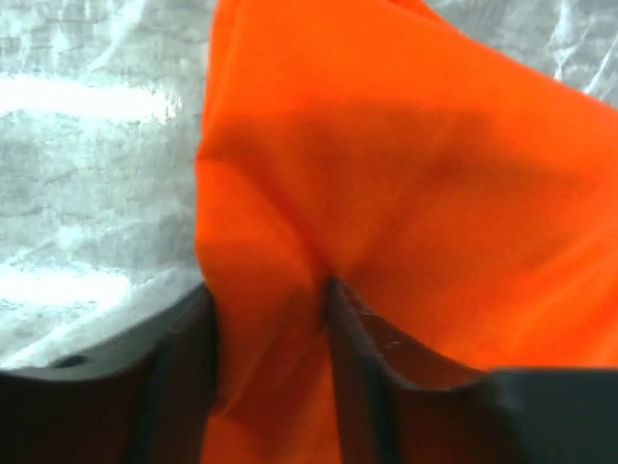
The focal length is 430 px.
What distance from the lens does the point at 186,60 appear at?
0.135m

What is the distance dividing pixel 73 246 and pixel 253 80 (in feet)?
0.263

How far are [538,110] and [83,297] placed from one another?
0.162 metres

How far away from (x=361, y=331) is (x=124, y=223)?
0.090 m

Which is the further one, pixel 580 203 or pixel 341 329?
pixel 580 203

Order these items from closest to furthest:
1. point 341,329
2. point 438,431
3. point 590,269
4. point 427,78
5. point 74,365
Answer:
point 438,431 → point 74,365 → point 341,329 → point 427,78 → point 590,269

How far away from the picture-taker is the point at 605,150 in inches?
5.67

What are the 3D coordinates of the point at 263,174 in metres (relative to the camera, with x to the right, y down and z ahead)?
(-0.015, -0.018, 0.136)

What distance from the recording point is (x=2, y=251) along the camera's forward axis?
0.133 metres

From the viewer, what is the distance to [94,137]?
133mm

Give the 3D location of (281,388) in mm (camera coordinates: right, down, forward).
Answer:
(-10, 56, 151)

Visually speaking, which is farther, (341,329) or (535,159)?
(535,159)

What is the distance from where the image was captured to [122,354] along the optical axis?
78mm

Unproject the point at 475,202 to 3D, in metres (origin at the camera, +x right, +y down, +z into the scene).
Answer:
(0.057, -0.010, 0.149)

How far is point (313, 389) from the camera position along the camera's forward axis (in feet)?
0.502

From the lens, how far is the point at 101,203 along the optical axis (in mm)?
137

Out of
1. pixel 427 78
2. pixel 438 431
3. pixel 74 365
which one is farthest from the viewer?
pixel 427 78

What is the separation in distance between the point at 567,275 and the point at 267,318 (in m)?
0.111

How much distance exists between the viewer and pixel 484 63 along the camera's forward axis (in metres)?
0.134

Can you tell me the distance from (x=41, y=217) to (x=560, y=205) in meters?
0.174

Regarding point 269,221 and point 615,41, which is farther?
point 615,41

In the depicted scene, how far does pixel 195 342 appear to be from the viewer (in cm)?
10.3

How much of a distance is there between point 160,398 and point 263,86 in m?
0.092
